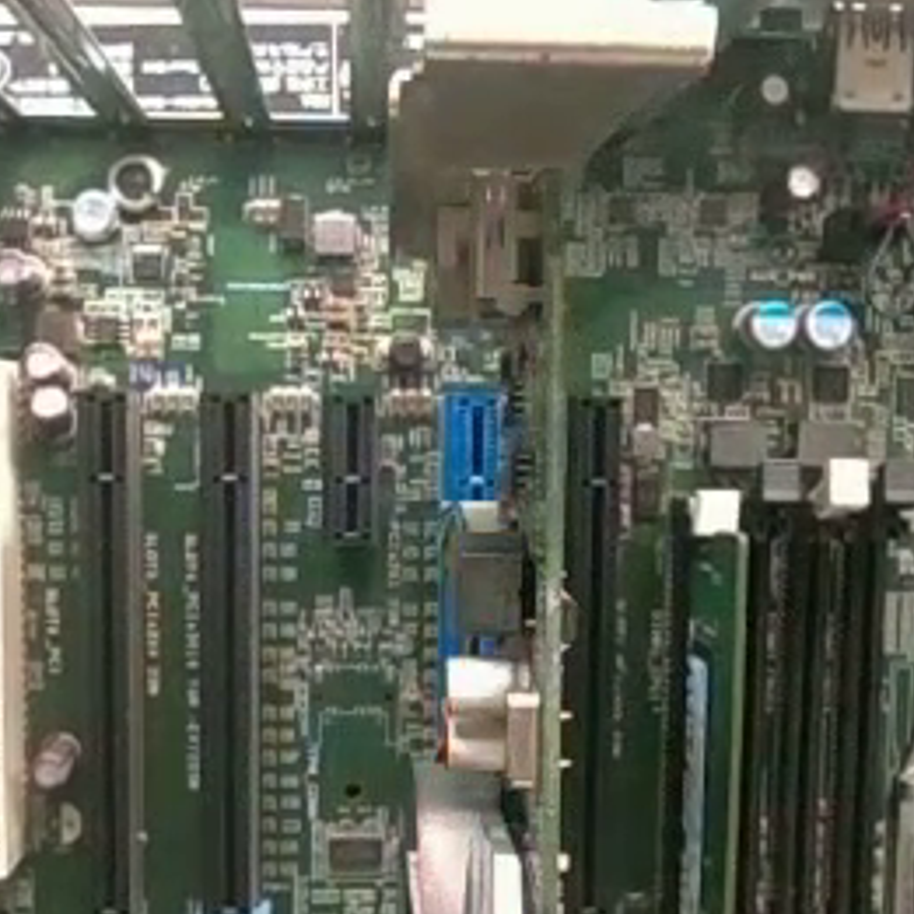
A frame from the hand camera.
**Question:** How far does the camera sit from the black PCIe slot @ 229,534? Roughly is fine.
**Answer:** 23 cm

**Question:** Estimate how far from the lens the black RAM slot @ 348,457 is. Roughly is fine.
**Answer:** 23 cm

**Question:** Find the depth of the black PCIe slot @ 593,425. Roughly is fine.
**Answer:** 23 cm

